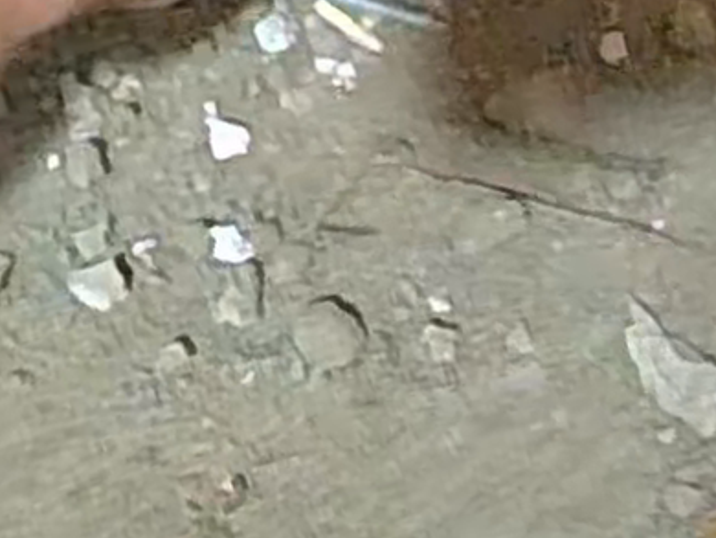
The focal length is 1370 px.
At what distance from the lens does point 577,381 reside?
27.4 centimetres

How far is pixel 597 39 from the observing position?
1.027 ft

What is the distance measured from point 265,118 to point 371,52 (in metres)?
0.029

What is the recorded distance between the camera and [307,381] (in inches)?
10.97

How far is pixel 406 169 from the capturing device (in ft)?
0.996

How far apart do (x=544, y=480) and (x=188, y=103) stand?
120 mm

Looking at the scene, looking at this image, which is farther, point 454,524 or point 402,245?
point 402,245

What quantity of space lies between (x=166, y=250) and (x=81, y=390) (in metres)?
0.035

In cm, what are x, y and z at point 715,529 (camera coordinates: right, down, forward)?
(6.8, 4.9, 25.7)

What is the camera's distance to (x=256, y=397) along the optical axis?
28.0 centimetres

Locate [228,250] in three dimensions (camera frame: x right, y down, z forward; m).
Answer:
(-0.027, -0.004, 0.295)

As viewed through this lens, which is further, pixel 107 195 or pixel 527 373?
pixel 107 195

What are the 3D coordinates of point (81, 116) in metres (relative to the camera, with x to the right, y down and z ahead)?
(-0.063, -0.035, 0.318)

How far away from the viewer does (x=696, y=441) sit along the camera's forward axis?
0.871 ft

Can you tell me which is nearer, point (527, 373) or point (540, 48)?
point (527, 373)

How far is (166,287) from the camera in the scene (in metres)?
0.295

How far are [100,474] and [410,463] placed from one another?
0.061 meters

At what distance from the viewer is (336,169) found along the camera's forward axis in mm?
306

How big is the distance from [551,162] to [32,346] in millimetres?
117

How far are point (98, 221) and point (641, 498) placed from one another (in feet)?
0.429

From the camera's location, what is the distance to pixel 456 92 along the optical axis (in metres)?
0.310
